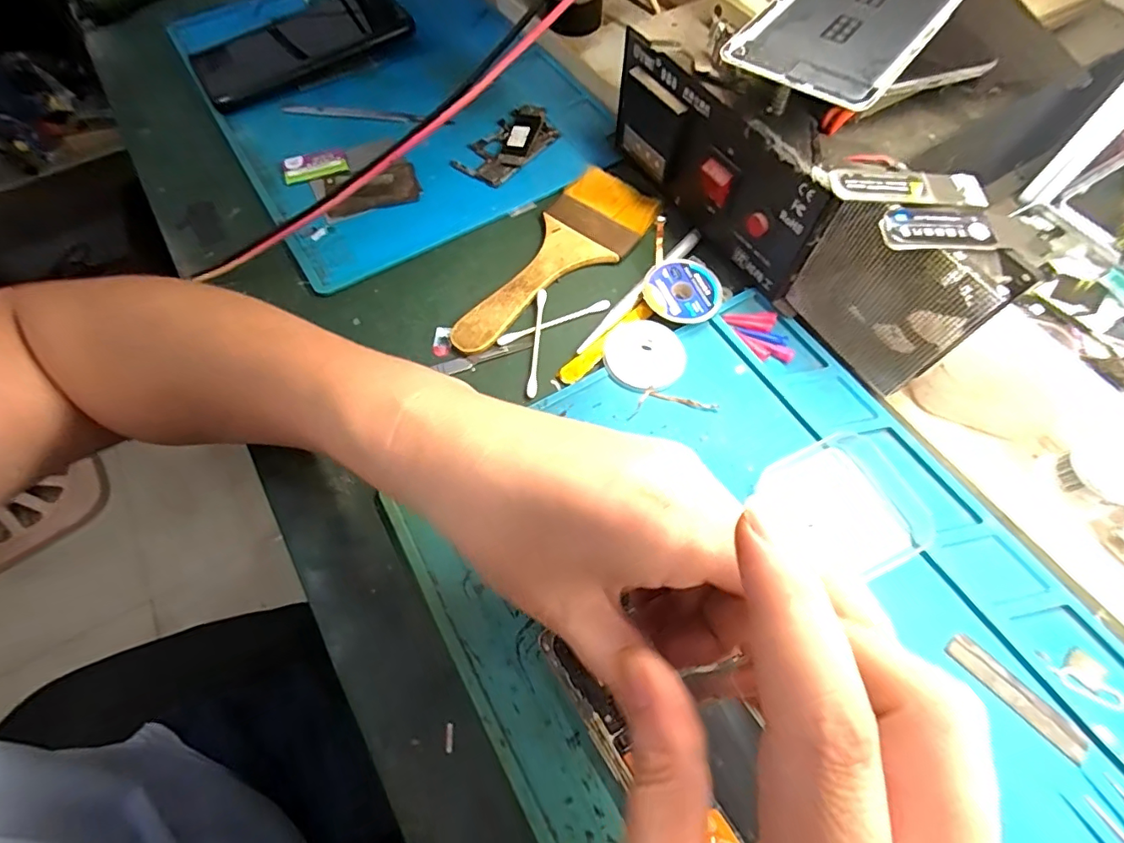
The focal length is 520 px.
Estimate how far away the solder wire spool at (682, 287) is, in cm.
30.7
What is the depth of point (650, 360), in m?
0.286
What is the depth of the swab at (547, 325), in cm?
30.7
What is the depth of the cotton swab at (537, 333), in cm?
30.3
